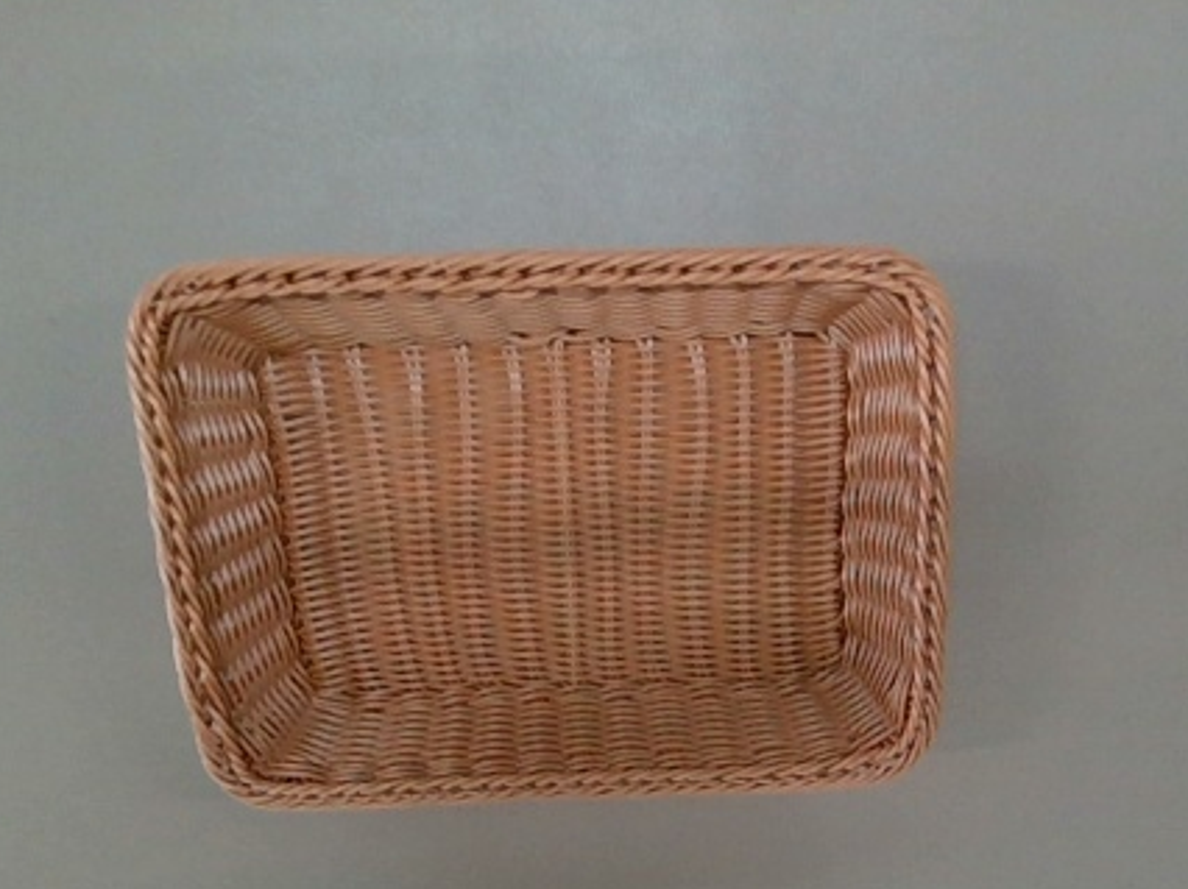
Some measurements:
Need depth of the brown basket at x=918, y=522 from the camera. -> Around 19 inches.
Please estimate the real-world length of the brown basket at x=918, y=522, taking its longest visible dimension. -> Around 13 inches.
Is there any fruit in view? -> No, there isn't any.
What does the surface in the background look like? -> It is a plain, smooth grey surface.
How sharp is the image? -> Slightly soft and a bit grainy.
In this image, is the brown basket at x=918, y=522 narrower than 20 inches? -> Yes.
